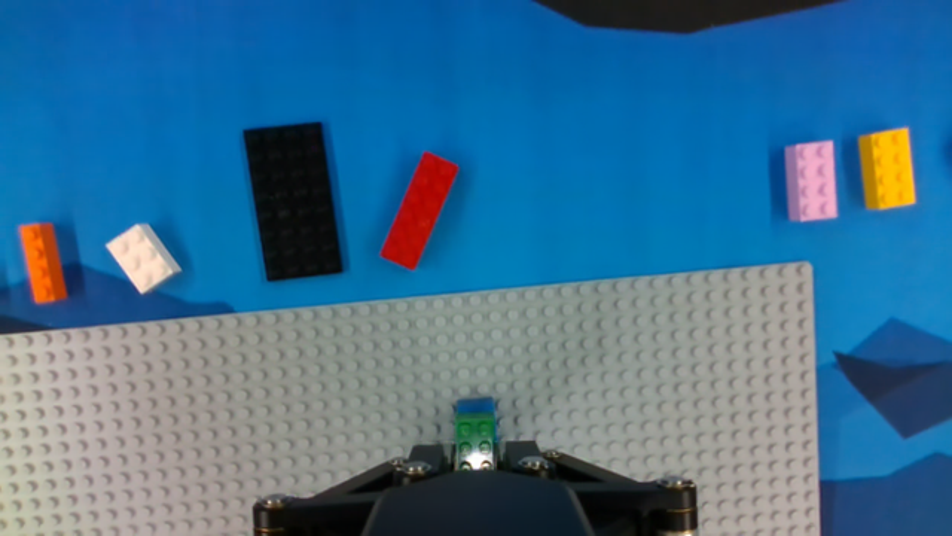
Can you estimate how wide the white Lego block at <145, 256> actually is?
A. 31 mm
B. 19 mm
B.
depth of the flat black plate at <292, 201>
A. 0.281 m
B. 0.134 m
A.
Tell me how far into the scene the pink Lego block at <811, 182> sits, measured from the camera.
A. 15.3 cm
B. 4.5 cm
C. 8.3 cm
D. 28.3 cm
D.
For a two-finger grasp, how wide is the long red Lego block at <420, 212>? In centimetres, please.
1.5 cm
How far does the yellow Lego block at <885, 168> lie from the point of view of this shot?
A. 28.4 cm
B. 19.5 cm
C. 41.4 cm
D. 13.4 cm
A.
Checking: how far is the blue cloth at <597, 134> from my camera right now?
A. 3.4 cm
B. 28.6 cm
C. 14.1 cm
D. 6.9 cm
B.
